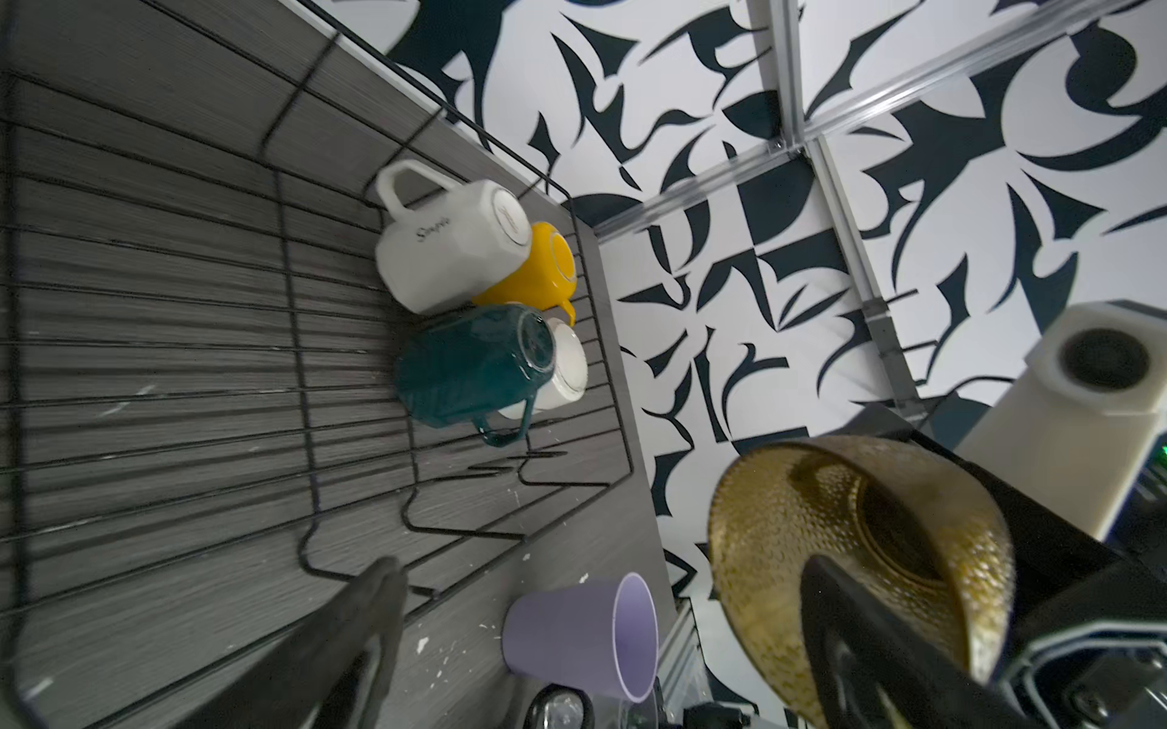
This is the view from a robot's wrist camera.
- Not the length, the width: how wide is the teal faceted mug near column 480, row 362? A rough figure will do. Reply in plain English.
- The estimated width of the teal faceted mug near column 480, row 362 is 11 centimetres.
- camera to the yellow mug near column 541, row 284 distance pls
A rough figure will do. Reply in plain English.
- Seen from the camera, the yellow mug near column 541, row 284 lies at a depth of 40 centimetres.
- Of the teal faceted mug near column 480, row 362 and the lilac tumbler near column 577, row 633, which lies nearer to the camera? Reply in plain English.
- In this photo, of the teal faceted mug near column 480, row 362 and the lilac tumbler near column 577, row 633, the one closer to the camera is the teal faceted mug.
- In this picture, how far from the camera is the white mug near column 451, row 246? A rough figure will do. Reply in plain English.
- From where the picture was taken, the white mug near column 451, row 246 is about 31 centimetres away.
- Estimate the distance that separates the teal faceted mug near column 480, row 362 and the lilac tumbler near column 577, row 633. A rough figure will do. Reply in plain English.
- The estimated distance from the lilac tumbler near column 577, row 633 to the teal faceted mug near column 480, row 362 is 23 centimetres.
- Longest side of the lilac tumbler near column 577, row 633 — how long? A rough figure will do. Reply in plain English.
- Lengthwise, the lilac tumbler near column 577, row 633 comes in at around 14 centimetres.
